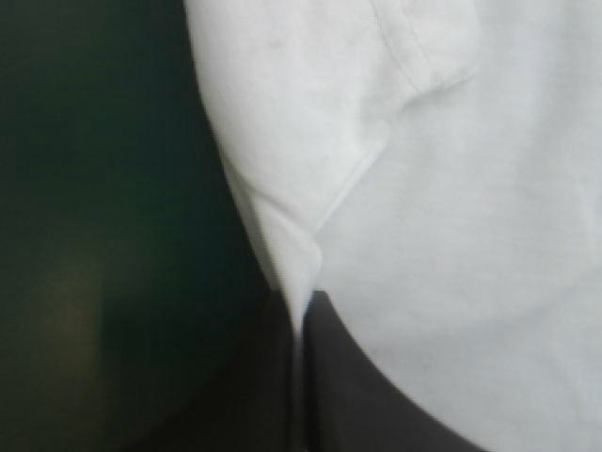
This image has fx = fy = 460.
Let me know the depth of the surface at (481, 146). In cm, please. about 12.8 centimetres
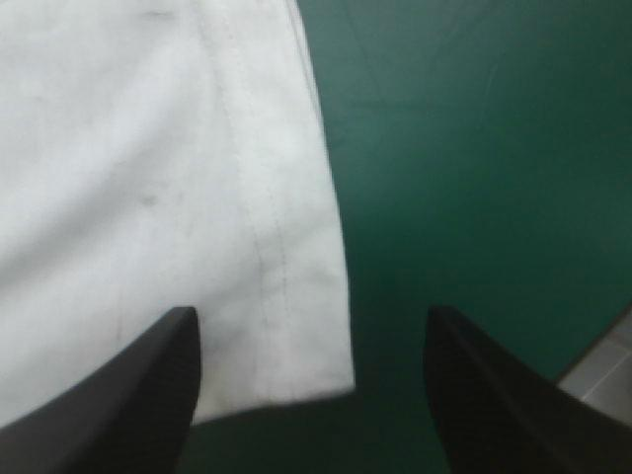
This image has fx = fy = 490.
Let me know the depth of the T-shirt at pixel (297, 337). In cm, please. about 13.8 centimetres
